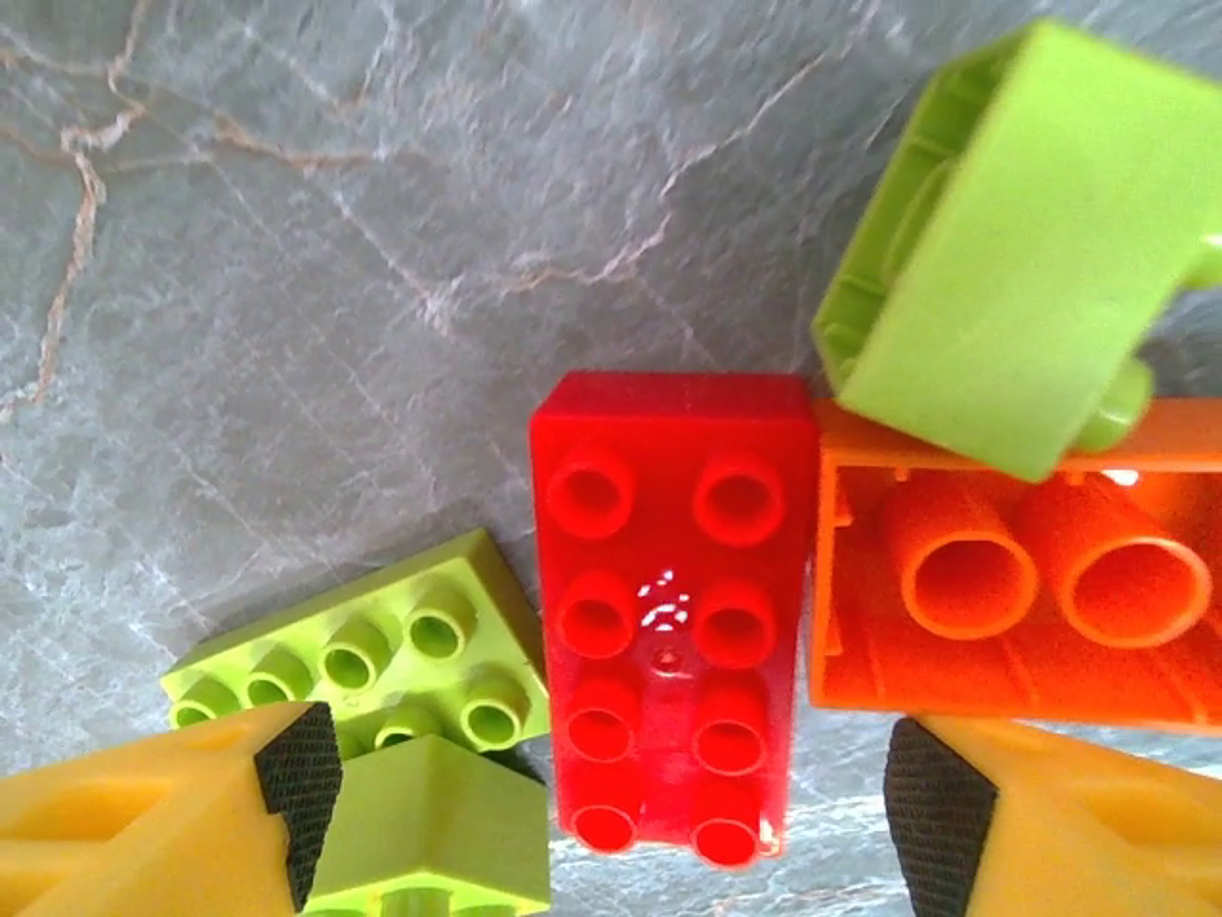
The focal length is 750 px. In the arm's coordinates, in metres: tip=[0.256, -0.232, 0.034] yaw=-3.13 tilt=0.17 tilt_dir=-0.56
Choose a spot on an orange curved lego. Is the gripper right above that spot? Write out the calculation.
Orange curved lego: pixel (982, 593)
Going straight down, the gripper lands at: (611, 735)
Error right in the image ~ 0.041 m
Error up in the image ~ 0.023 m
Image right, in the arm's axes = (cos(yaw), sin(yaw)) = (cos(-3.13), sin(-3.13)) = (-1.000, -0.012)
Image up, in the arm's axes = (-sin(yaw), cos(yaw)) = (0.012, -1.000)
Move = error right * image right + error up * image up = 0.041 * (-1.000, -0.012) + 0.023 * (0.012, -1.000) = (-0.041, -0.023) m
Goal = tip + move = (0.256, -0.232) + (-0.041, -0.023) = (0.215, -0.255) m
Distance to move = sqrt((-0.041)**2 + (-0.023)**2) = 0.047 m
Lined up (within 0.02 m)? 0.047 >= 0.02, so no
